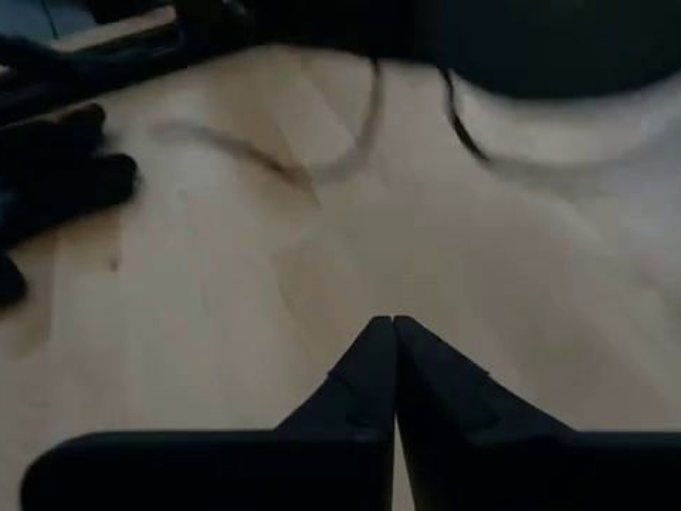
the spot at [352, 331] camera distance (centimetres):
22.9
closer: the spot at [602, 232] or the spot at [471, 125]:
spot at [602, 232]
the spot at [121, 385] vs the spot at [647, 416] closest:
spot at [647, 416]
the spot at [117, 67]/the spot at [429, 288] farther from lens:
spot at [117, 67]
